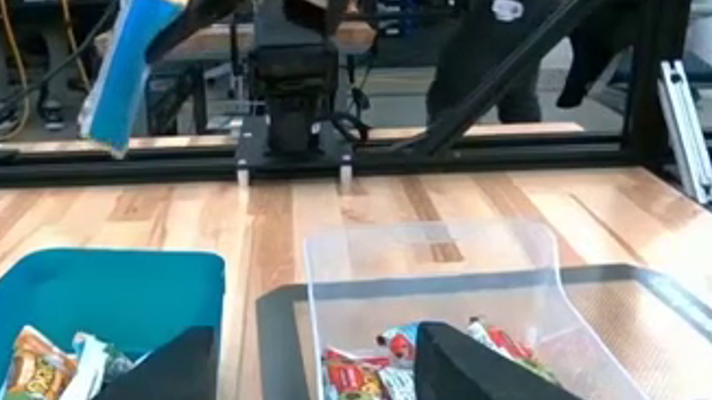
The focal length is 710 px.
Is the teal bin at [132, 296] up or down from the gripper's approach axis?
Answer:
down
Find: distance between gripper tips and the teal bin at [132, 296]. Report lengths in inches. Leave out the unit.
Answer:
13.4
